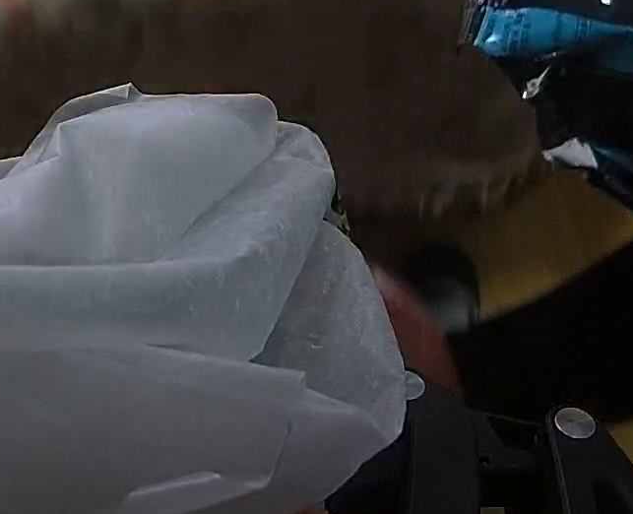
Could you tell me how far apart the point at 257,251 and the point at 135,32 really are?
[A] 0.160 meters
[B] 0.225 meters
A
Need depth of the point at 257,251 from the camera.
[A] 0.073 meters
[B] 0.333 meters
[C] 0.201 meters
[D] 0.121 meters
A
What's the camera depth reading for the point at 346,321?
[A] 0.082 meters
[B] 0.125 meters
A
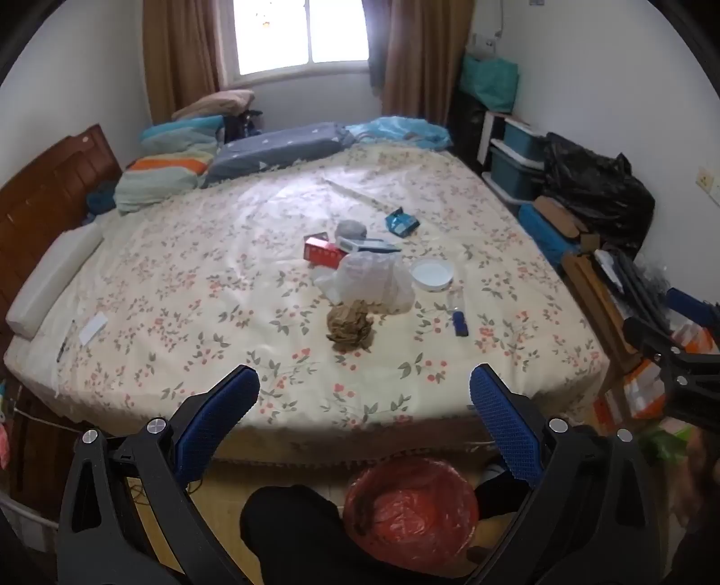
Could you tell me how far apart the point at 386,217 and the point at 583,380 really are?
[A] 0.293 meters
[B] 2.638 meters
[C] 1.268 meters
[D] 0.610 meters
D
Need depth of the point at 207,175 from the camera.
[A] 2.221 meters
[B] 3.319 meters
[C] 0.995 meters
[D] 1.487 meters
C
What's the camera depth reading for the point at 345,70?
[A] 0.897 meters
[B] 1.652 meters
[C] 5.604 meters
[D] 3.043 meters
B
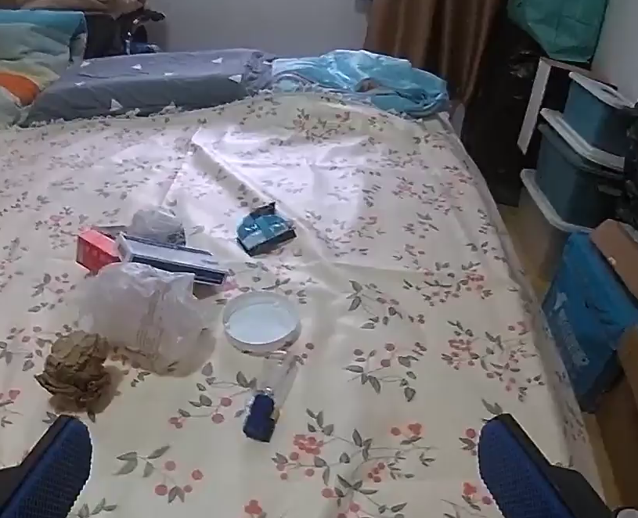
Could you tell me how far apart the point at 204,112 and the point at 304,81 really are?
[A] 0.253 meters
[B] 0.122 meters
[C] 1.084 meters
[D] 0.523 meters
A
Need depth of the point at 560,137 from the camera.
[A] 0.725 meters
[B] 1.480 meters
B
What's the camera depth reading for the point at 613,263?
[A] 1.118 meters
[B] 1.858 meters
A
